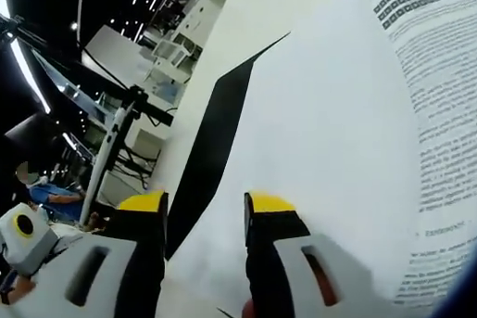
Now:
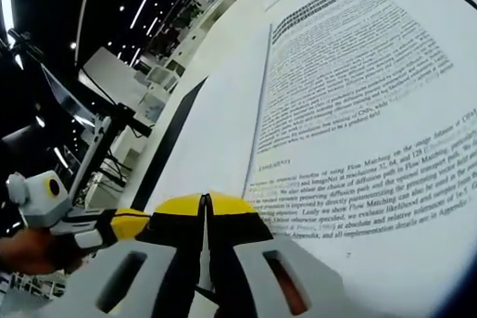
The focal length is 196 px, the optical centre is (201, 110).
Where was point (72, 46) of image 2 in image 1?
[73, 27]
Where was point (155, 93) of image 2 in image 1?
[162, 68]
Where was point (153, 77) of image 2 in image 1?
[159, 52]
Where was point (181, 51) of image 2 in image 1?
[188, 24]
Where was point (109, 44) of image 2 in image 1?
[112, 21]
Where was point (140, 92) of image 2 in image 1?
[146, 68]
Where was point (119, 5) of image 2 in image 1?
out of view
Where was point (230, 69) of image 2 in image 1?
[306, 50]
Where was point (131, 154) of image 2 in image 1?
[145, 137]
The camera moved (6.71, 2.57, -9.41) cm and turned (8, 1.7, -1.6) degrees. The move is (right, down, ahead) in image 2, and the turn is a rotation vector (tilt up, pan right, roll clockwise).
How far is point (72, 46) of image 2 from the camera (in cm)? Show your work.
In image 1: (73, 27)
Lens distortion: too large to triangulate
Depth ≈ 336.9 cm
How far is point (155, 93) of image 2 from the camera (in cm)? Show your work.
In image 1: (162, 68)
Lens distortion: small
With the camera's turn undone = (162, 68) rotated by (-8, -1.7, 1.6) degrees = (158, 95)
Disparity in x = 158 - 155 = 3 px, too small to triangulate
Depth ≈ 358.6 cm
